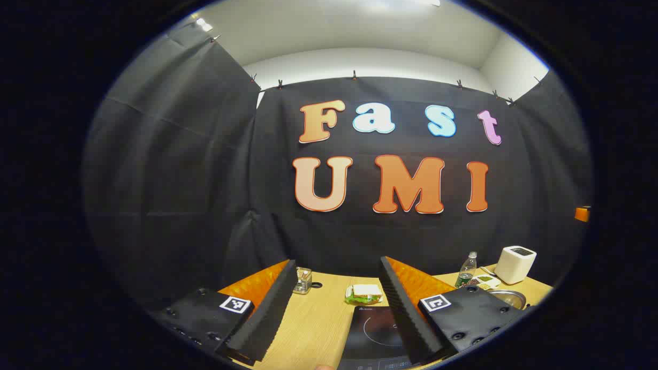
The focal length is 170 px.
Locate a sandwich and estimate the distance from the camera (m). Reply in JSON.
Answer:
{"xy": [365, 294], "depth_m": 0.478}

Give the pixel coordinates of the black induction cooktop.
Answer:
[373, 331]

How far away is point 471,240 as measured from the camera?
635 millimetres

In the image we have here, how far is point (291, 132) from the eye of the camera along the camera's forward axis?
922 mm

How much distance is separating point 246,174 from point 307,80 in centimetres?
98.7

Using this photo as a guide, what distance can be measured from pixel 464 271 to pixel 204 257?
989 mm

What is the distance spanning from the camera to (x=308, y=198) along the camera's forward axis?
85.9cm

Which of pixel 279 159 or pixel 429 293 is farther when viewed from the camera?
pixel 279 159

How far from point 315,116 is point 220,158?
569 millimetres

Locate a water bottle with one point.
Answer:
(466,269)

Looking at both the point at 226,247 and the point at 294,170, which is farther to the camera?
the point at 294,170

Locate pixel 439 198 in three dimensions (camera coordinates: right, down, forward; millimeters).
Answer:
(532, 74, 704)

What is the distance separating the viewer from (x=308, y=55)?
1.326 m

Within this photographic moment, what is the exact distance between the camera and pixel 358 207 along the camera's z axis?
791 mm

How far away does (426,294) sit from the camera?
0.071 meters

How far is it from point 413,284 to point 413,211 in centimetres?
73.1

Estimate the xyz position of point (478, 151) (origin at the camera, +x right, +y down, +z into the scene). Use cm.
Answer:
(83.0, -21.5, 66.6)

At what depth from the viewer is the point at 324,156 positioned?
2.818 ft

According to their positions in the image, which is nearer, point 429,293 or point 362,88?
point 429,293

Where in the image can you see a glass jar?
[302,281]

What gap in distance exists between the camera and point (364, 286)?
552mm
